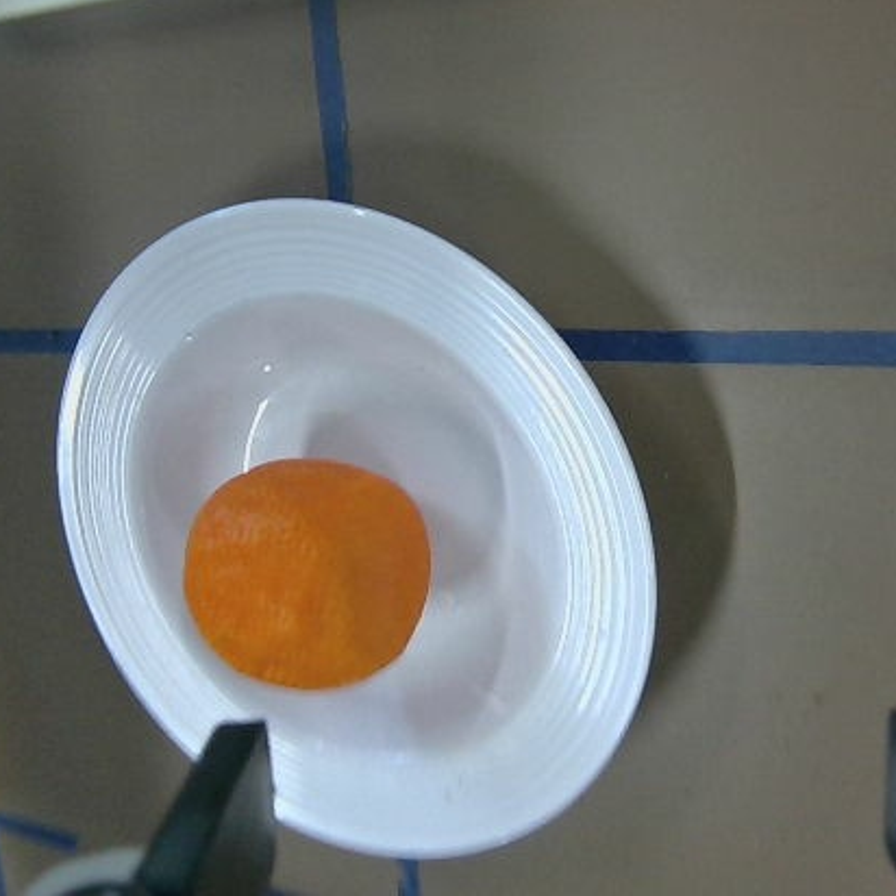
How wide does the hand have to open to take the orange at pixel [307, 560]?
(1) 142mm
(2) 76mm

2

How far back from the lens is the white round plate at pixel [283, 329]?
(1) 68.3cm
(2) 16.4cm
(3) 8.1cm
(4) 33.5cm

4

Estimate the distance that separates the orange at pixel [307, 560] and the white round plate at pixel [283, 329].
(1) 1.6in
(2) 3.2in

2

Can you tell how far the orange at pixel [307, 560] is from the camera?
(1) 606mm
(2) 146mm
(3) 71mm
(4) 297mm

4

